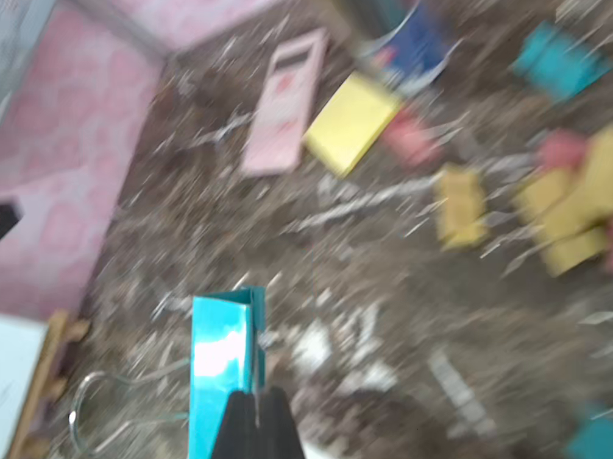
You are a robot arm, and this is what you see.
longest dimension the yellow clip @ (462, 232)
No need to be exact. Around 59 millimetres.
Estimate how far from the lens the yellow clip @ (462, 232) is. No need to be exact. Around 291 millimetres.
